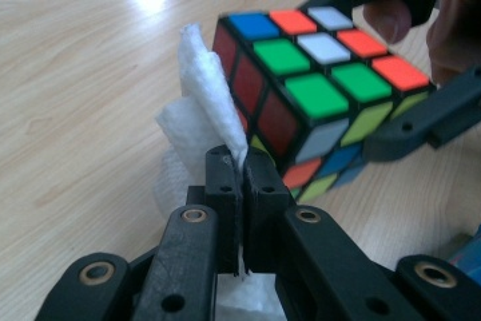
A horizontal scan of the image sees the colourful plastic puzzle cube near 322,83 before the white crinkly paper tissue. At which edge, left or right, does the scan finish?
Left
Which side of the white crinkly paper tissue, left or right from the camera's view, is farther from the colourful plastic puzzle cube near 322,83 for a hand to reach in?
Left
